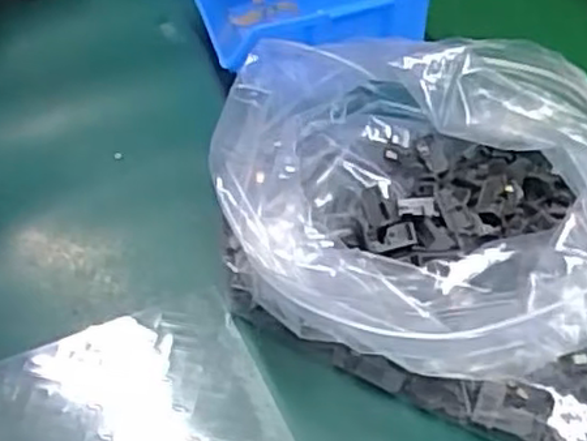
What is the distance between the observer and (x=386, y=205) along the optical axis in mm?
391

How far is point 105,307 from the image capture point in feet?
1.352

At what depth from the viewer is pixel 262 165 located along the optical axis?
42.1 cm

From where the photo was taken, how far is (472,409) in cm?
35.5

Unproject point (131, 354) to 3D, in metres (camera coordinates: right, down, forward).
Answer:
(-0.077, 0.063, 0.392)

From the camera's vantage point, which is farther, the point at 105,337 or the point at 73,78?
the point at 73,78

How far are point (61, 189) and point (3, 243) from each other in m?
0.049

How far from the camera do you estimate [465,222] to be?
1.267ft

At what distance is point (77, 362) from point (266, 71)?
0.172m

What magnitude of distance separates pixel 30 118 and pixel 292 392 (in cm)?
24.3

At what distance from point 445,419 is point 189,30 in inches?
12.66

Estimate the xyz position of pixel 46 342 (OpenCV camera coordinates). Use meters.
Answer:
(-0.118, 0.058, 0.396)

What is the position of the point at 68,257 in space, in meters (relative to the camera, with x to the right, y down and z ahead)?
(-0.118, 0.019, 0.434)

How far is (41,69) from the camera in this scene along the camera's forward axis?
0.530 m

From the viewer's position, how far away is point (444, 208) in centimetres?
39.0

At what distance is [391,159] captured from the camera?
1.351 ft

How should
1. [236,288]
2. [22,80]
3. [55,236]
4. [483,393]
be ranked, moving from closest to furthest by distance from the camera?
[483,393], [236,288], [55,236], [22,80]

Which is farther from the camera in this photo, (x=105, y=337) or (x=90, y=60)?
(x=90, y=60)

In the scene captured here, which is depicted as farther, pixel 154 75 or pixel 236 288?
pixel 154 75

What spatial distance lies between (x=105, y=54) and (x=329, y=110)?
190mm

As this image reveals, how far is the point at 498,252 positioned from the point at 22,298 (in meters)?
0.231

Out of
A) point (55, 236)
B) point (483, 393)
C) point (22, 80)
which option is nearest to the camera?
point (483, 393)

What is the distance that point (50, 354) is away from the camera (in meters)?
0.390
